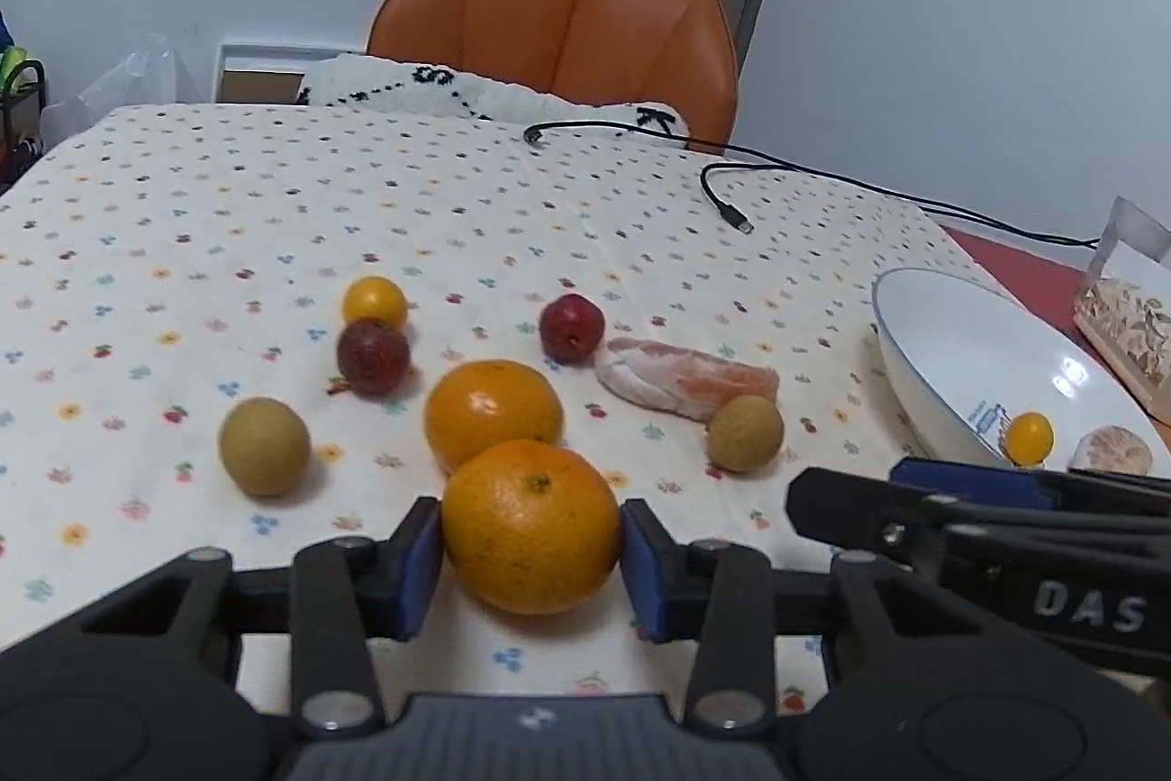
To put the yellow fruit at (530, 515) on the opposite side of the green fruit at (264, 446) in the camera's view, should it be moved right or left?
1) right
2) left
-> 2
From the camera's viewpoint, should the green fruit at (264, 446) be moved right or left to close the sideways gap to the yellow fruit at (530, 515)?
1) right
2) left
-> 1
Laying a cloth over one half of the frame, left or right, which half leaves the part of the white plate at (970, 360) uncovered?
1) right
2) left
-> 2
